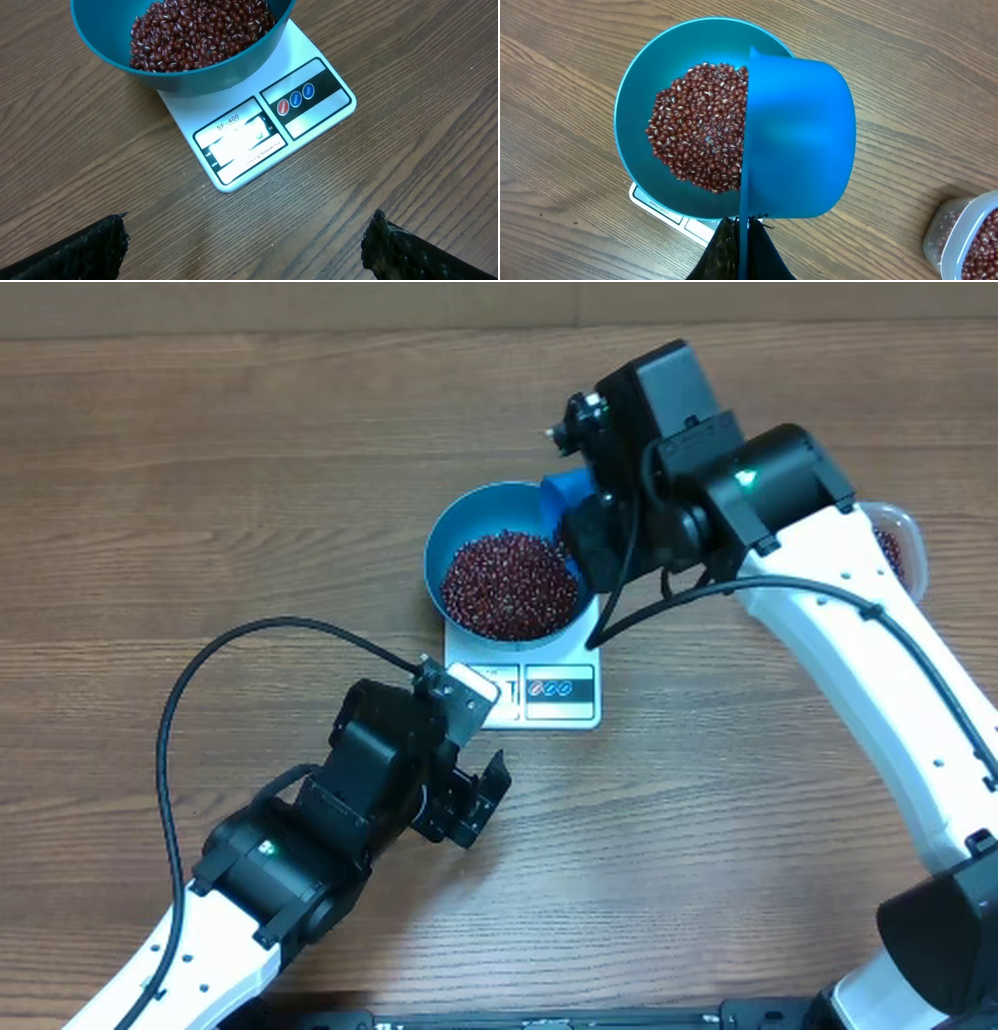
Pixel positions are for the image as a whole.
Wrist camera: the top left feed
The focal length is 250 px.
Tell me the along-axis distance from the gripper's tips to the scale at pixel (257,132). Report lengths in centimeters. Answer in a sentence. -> In the pointing direction, the distance still to close between the jaws and the scale at pixel (257,132) is 13.8 centimeters.
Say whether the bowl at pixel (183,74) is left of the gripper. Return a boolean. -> true
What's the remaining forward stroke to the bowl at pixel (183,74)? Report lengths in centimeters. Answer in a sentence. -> To be level with the bowl at pixel (183,74), the gripper must still advance 8.6 centimeters.
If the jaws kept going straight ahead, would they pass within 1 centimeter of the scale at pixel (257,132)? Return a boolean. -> false
